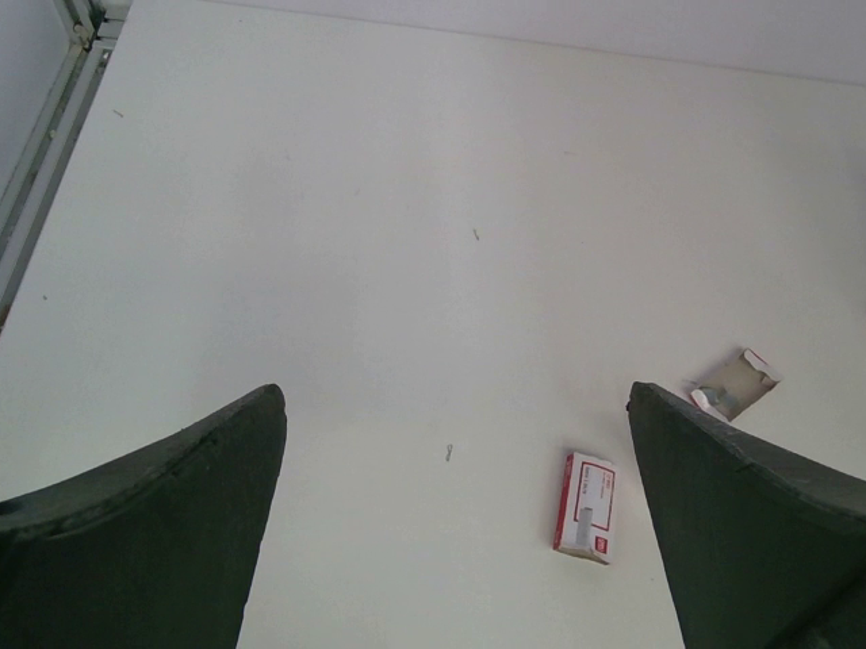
The physical length of the small white box located at (582,540) comes to roughly 68 millimetres.
The real width of the small white box located at (582,540) is roughly 36 millimetres.
From the lens, the small white box located at (582,540) is about 384 millimetres away.
